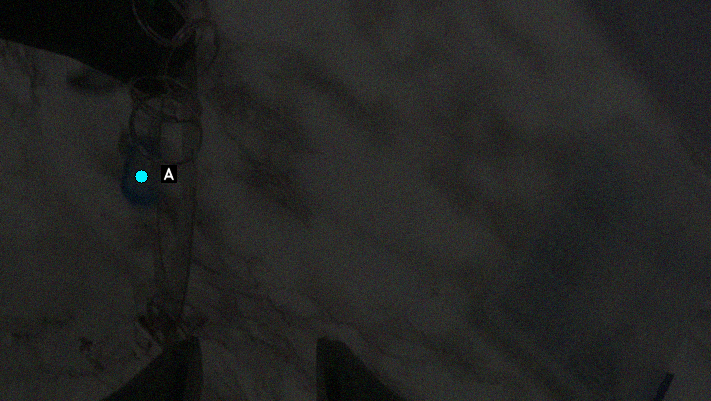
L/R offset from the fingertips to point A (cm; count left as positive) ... 8.7
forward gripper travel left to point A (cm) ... 21.6
